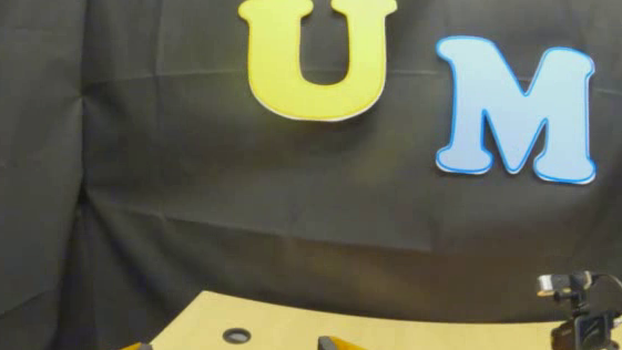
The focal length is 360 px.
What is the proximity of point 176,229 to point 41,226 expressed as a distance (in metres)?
0.379

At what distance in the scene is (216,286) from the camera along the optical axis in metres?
0.813

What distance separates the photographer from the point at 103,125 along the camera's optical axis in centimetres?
86.9

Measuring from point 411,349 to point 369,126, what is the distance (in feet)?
1.764

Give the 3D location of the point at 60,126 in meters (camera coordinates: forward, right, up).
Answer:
(0.809, -0.695, 0.164)

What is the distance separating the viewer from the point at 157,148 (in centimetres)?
84.2

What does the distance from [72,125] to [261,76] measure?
58.7 centimetres

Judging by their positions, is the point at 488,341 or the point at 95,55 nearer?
the point at 488,341

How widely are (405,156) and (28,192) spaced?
0.917 meters

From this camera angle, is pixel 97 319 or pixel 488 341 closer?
pixel 488 341

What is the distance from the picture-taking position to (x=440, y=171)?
2.403 feet

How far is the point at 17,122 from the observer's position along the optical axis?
2.144 feet

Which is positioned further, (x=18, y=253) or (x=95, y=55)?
(x=95, y=55)

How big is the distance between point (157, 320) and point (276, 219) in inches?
19.00

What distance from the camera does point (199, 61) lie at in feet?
2.721

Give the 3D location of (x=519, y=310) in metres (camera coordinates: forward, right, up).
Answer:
(0.691, 0.523, -0.352)

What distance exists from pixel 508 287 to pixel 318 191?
523 millimetres

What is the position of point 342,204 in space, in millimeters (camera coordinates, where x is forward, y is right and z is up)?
(770, 69, -72)

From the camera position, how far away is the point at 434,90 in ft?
2.420

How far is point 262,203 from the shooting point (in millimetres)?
799

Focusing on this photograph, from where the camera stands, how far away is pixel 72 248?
2.721 feet
